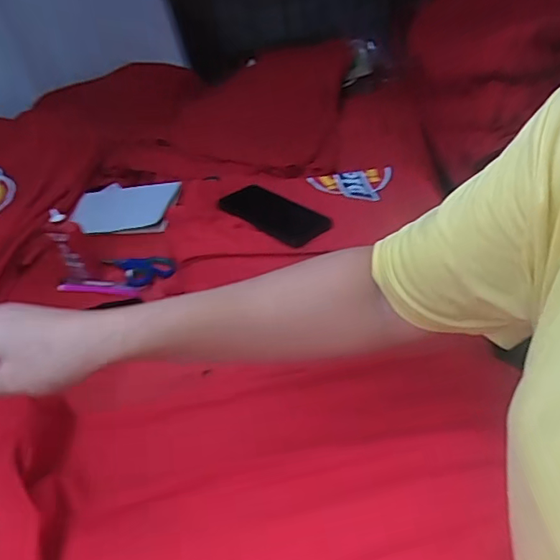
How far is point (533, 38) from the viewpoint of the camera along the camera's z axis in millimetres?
690

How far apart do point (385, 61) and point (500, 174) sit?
911 mm

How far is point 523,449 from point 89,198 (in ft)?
2.995

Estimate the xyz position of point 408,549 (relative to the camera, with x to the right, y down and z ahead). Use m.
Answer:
(0.094, 0.199, 0.366)

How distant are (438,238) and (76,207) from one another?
33.80 inches

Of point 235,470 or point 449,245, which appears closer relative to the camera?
point 449,245

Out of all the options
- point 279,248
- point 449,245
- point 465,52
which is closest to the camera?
point 449,245

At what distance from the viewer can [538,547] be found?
0.257 meters

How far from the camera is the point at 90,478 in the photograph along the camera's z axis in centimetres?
44.0

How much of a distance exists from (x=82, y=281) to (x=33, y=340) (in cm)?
45.4

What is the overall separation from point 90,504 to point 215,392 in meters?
0.142

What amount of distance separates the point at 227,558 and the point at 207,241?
1.275ft

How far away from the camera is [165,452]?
0.459m

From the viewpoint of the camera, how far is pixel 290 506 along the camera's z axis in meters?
0.408

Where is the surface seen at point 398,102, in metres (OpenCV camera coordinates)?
(0.270, -0.406, 1.134)

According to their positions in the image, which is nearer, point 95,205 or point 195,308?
point 195,308

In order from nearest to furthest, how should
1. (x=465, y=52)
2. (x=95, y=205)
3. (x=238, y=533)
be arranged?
(x=238, y=533), (x=95, y=205), (x=465, y=52)

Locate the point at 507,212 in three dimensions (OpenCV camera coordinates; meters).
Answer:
(0.125, -0.037, 0.272)

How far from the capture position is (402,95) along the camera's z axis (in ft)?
3.726

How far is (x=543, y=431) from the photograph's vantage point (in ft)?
0.805

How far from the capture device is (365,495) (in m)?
0.404

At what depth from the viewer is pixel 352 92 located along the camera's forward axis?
3.641 feet

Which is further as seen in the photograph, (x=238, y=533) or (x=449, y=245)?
(x=238, y=533)
